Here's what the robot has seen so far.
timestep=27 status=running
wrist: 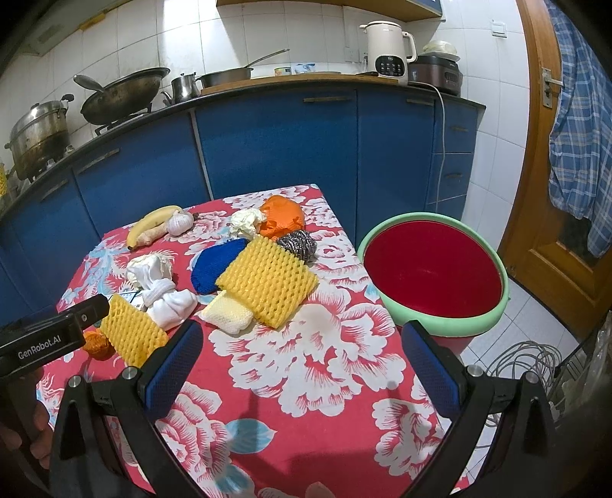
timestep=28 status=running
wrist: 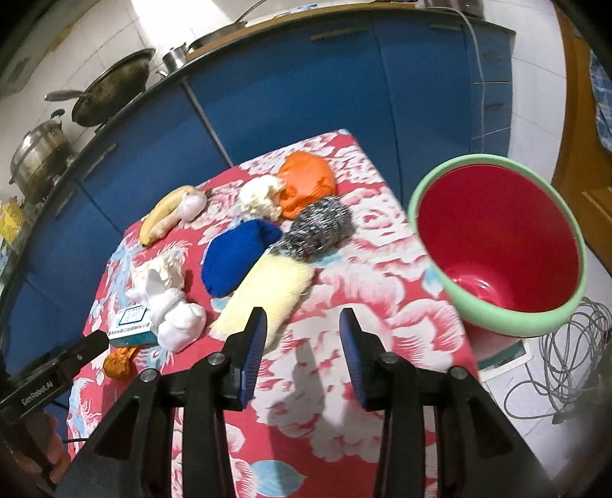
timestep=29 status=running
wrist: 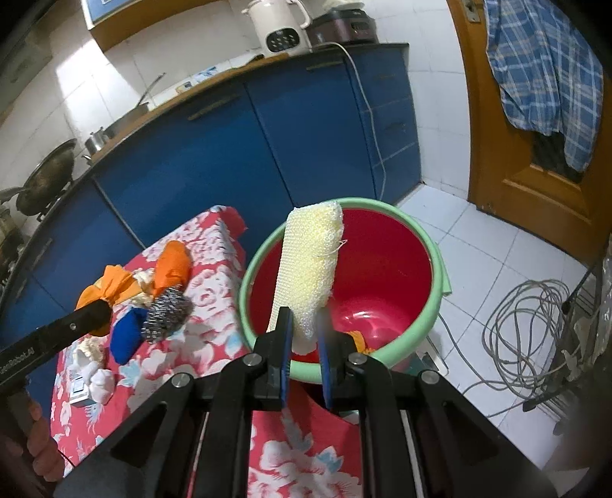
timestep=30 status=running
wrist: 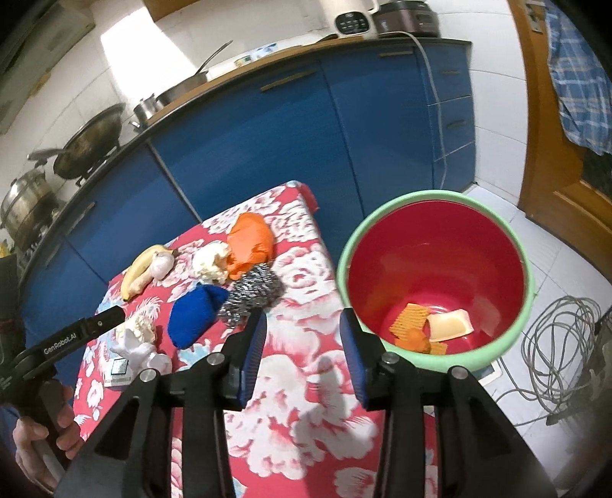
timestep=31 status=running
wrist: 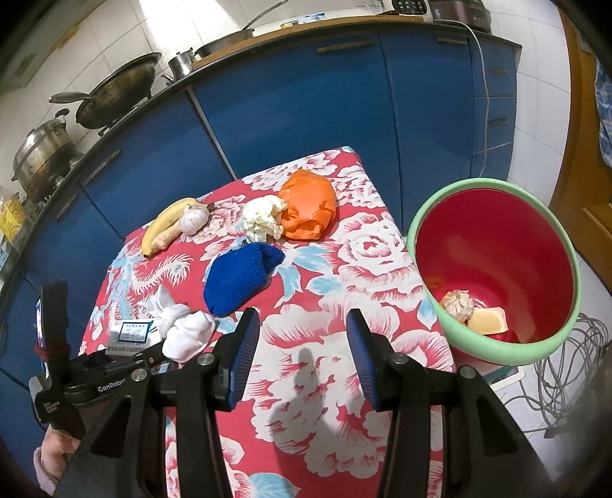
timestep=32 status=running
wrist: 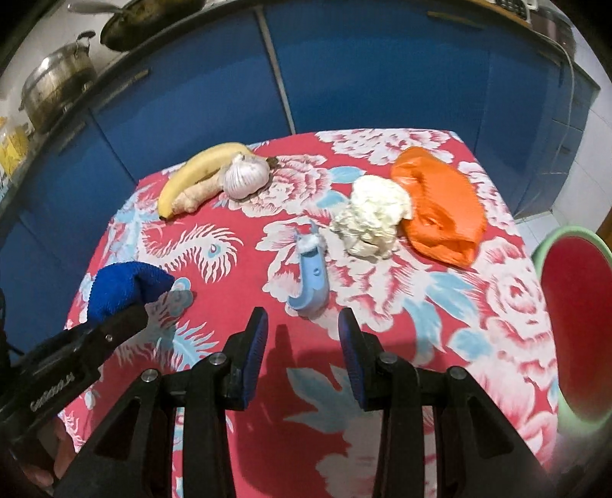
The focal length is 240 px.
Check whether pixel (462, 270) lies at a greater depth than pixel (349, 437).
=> Yes
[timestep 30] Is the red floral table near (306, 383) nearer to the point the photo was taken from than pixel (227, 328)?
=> Yes
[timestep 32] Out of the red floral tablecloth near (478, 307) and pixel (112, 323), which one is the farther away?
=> The red floral tablecloth near (478, 307)
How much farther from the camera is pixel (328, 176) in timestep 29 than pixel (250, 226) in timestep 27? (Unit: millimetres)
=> 487 millimeters
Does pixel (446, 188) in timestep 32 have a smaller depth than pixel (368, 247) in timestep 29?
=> Yes
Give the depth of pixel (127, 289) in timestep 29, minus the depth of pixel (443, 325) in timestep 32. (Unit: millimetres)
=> 22 millimeters
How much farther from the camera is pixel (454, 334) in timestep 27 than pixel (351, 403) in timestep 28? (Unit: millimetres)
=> 76 millimeters
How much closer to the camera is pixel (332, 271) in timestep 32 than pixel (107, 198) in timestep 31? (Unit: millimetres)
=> 276 millimeters
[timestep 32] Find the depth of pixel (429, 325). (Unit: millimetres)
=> 132 millimeters
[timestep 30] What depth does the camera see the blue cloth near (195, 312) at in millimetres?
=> 246 millimeters
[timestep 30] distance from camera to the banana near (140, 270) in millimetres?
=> 400 millimeters
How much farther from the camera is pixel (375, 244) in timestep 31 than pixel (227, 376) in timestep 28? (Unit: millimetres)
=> 157 millimeters
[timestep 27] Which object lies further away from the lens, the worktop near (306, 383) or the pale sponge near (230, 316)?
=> The pale sponge
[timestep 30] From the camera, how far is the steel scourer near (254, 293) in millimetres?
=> 229 millimeters
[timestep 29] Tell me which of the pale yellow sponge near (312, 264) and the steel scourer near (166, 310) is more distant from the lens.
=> The steel scourer
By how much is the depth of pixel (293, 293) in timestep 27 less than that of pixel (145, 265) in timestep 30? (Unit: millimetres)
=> 172 millimeters
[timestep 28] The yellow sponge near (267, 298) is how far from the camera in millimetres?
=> 180 millimeters
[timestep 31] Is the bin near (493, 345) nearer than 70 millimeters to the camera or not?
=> No
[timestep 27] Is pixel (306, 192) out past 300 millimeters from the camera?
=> Yes
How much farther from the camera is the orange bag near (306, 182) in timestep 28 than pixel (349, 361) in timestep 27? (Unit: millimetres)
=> 51 millimeters
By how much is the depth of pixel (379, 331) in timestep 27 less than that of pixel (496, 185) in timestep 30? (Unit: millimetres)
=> 679 millimeters
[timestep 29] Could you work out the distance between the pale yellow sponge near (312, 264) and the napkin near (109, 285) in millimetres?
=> 168 millimeters
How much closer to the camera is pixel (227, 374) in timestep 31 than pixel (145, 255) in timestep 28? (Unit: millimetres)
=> 269 millimeters
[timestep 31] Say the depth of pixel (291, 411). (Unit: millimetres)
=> 148 millimeters
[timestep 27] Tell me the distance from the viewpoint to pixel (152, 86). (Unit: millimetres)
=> 509 millimeters
